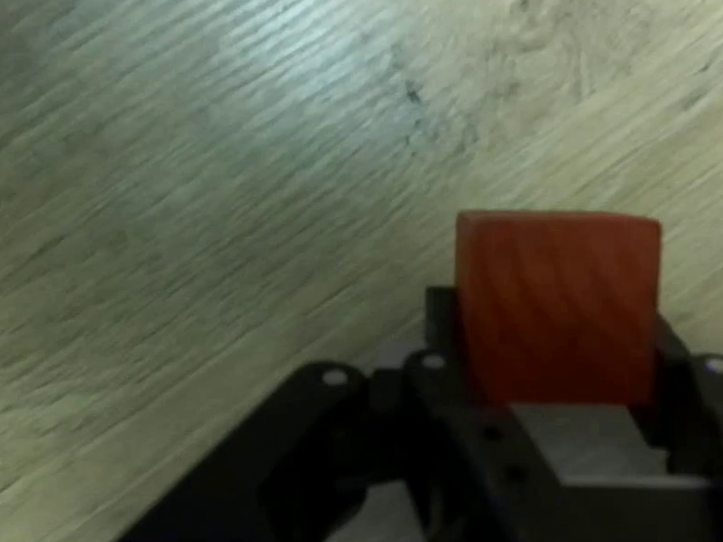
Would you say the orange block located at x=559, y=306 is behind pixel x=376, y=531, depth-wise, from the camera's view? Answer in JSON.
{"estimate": false}
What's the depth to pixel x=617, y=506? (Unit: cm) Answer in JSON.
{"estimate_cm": 9.2}
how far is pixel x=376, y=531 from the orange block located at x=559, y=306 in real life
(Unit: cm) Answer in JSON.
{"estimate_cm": 8.7}
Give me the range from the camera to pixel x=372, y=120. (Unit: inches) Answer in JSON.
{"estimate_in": 6.6}
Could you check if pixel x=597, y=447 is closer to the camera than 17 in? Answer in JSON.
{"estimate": true}
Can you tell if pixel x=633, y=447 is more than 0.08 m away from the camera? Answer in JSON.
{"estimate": true}
